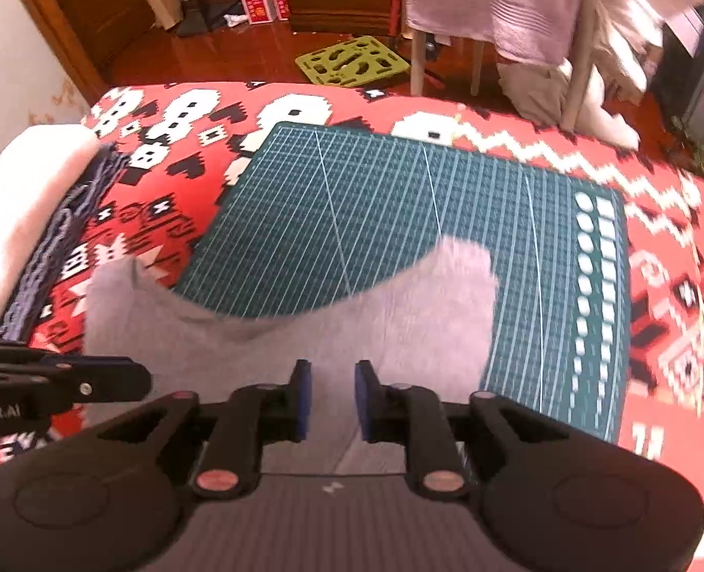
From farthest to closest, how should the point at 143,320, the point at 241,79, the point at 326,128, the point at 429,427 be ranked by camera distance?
the point at 241,79
the point at 326,128
the point at 143,320
the point at 429,427

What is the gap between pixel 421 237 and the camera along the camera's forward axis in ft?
0.80

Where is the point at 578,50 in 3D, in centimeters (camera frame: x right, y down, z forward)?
(36.1, -36.3, 44.4)

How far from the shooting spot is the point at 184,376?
201 mm

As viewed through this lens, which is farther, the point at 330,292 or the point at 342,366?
the point at 330,292

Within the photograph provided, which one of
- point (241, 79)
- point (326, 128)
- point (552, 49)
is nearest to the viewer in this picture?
point (326, 128)

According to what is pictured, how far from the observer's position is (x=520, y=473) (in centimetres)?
5.6

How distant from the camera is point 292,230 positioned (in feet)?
0.85

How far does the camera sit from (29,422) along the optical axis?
9.0 cm

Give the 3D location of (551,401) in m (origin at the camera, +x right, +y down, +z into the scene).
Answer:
(0.111, 0.063, 0.186)

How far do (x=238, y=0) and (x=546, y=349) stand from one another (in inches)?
83.18

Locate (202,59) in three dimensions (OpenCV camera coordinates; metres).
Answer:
(-0.628, -0.970, 1.359)

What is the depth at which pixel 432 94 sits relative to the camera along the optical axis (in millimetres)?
1031

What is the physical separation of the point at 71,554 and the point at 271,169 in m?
0.29

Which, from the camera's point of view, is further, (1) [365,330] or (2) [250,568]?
(1) [365,330]

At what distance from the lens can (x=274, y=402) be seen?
91 mm

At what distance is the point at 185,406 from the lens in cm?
7.7

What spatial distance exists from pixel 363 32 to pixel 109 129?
3.949 ft

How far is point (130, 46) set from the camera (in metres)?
1.61

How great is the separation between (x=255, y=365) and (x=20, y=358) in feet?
0.41

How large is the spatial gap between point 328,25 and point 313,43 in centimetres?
11.0

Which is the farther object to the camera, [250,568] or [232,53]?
[232,53]

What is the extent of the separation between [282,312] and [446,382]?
0.11m
